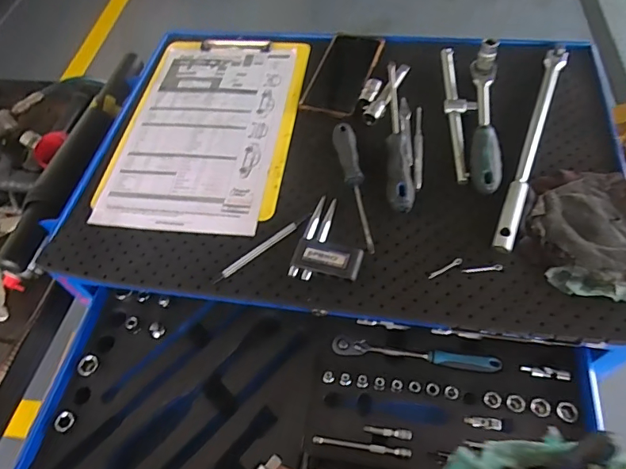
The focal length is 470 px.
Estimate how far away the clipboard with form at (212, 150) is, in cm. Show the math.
Opposite edges: (87, 222), (309, 45)
True size across the view ≈ 40.0 cm
Apparent size = sqrt((309 - 87)^2 + (222 - 45)^2) = 284 px
Depth = focal length * true size / apparent size = 470 * 40.0 / 284 = 66.2 cm
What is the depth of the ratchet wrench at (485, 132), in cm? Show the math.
Opposite edges: (485, 39), (485, 194)
True size across the view ≈ 19.6 cm
Apparent size = 194 - 39 = 155 px
Depth = focal length * true size / apparent size = 470 * 19.6 / 155 = 59.4 cm
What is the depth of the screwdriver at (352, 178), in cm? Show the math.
Opposite edges: (343, 122), (369, 253)
True size across the view ≈ 16.3 cm
Apparent size = sqrt((369 - 343)^2 + (253 - 122)^2) = 134 px
Depth = focal length * true size / apparent size = 470 * 16.3 / 134 = 57.2 cm
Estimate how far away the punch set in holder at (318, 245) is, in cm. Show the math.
Opposite edges: (325, 196), (325, 275)
True size across the view ≈ 9.0 cm
Apparent size = 275 - 196 = 79 px
Depth = focal length * true size / apparent size = 470 * 9.0 / 79 = 53.5 cm
